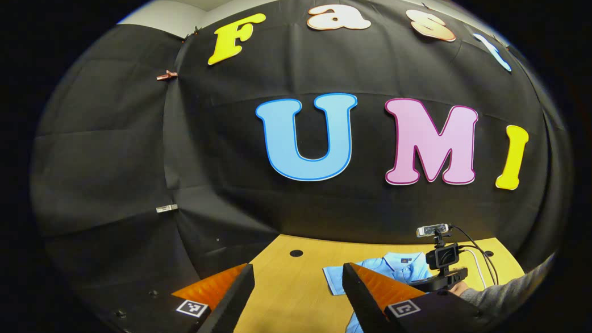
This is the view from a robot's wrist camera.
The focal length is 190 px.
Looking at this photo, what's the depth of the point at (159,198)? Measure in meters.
0.629

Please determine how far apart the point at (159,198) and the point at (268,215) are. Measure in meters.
0.506

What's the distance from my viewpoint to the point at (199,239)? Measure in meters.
0.712

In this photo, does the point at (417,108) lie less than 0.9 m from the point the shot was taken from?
Yes

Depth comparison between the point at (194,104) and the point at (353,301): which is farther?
point at (194,104)

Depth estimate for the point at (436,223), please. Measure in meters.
0.508

